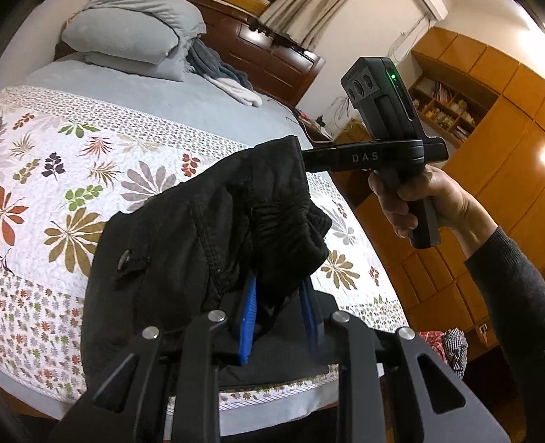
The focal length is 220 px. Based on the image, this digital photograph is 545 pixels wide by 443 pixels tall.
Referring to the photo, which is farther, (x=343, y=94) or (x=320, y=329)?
(x=343, y=94)

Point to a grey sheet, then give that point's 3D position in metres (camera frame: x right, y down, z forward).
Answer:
[164, 96], at (-0.466, -0.531, 0.735)

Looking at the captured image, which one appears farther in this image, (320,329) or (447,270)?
(447,270)

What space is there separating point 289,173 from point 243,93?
1289mm

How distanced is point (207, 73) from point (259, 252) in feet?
4.676

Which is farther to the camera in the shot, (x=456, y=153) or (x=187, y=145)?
(x=456, y=153)

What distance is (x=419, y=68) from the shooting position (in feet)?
5.811

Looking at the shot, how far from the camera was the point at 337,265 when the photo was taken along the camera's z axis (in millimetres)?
576

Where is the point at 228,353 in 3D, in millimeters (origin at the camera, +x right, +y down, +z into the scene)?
(-16, 46, 65)

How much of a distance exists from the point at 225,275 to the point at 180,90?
1.081m

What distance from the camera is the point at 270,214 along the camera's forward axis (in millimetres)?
130

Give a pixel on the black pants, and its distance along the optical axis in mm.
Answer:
(192,238), 143 mm

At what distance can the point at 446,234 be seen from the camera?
1240 mm

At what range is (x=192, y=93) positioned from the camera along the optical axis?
90.3 cm

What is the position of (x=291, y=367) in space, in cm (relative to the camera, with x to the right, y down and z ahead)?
(2.7, 22.7, 28.2)

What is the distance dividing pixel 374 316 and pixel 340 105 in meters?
2.239

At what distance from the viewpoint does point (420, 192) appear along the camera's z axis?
176mm

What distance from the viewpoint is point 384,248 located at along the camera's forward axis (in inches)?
66.98

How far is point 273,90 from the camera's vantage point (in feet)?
5.528

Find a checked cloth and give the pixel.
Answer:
(451, 348)
